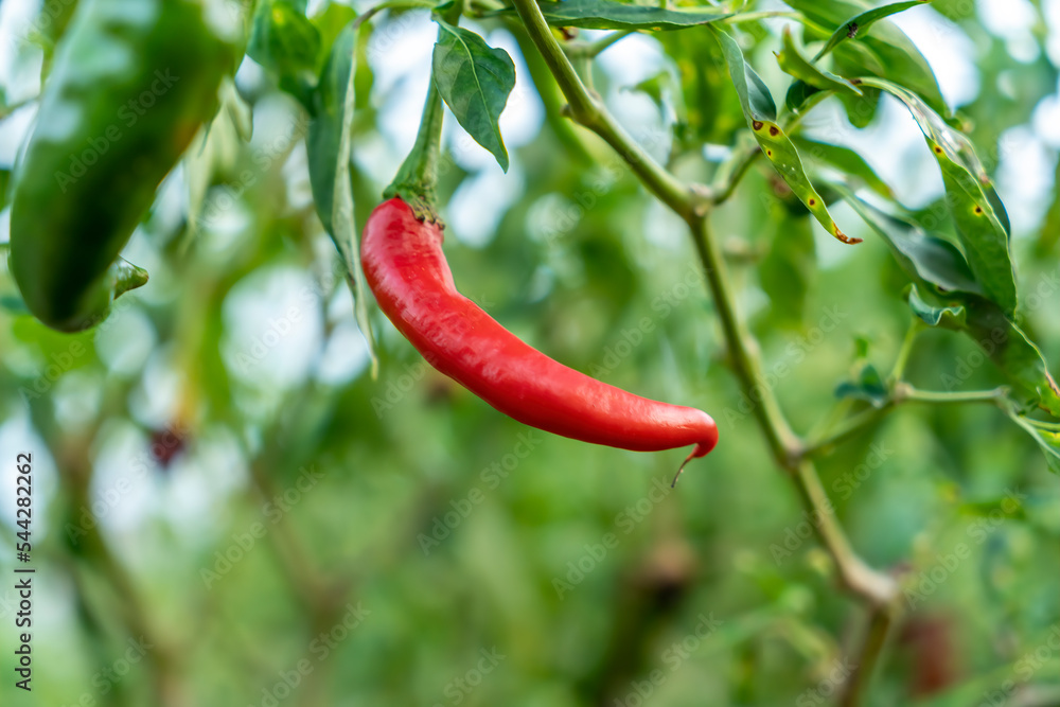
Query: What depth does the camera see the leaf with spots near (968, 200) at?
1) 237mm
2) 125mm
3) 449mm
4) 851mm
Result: 1
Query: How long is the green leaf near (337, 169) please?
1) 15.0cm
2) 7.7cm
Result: 2
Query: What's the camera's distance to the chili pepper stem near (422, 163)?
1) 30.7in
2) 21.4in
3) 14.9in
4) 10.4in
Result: 4
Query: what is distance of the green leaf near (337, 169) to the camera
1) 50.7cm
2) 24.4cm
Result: 2
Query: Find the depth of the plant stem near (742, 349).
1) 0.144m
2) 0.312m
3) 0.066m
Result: 2
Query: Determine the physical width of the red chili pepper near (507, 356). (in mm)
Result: 14mm
